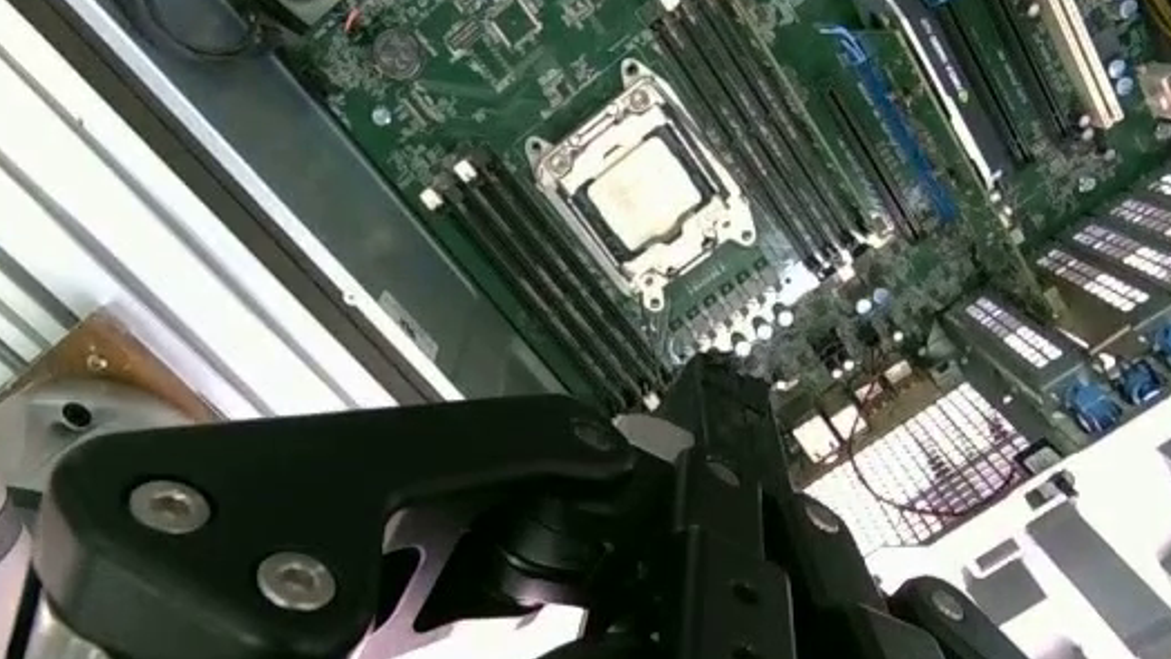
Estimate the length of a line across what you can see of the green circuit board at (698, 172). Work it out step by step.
True span ≈ 35.5 cm
Edges: (385, 172), (1143, 172)
Span in the image = 1143 - 385 = 758 px
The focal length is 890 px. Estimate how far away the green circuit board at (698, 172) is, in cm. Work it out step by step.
Depth = focal length × true span / span in the image = 890 × 35.5 / 758 = 41.7 cm
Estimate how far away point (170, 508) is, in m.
0.075
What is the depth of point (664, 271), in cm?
43.3
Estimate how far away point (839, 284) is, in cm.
44.5
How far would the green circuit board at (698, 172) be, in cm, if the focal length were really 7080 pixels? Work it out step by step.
Depth = focal length × true span / span in the image = 7080 × 35.5 / 758 = 331.6 cm
